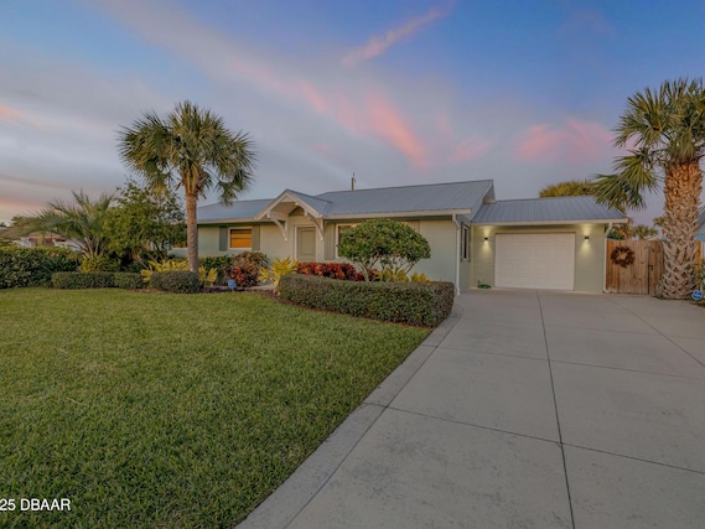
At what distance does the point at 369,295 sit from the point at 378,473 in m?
4.39

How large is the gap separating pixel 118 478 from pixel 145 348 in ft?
10.2

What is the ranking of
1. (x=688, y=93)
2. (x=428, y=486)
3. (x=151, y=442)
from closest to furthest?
(x=428, y=486) < (x=151, y=442) < (x=688, y=93)

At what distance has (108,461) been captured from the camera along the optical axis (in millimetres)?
2275

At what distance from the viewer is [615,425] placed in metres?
2.69

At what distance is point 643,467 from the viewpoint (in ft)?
7.08

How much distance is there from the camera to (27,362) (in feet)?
13.9

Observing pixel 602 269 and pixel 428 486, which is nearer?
pixel 428 486

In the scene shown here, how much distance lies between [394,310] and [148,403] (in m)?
4.24

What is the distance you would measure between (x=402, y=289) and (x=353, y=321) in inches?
46.2

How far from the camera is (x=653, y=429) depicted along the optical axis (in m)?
2.62

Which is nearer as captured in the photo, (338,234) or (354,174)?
(338,234)

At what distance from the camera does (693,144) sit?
829cm

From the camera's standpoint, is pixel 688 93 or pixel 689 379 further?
pixel 688 93

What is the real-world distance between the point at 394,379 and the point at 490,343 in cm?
214

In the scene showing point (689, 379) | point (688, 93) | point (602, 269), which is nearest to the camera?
point (689, 379)

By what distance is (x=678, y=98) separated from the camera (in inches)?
322

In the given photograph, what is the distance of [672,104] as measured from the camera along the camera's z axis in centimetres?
836

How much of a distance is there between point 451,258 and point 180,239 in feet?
36.0

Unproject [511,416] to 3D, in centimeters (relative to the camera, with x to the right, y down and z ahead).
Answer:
(152, 145, 289)

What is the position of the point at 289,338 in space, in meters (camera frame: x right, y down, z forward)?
(-1.03, 1.24, 5.23)

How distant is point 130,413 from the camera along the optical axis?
2935 mm

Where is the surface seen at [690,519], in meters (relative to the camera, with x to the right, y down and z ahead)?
(1.96, 1.48, 1.70)
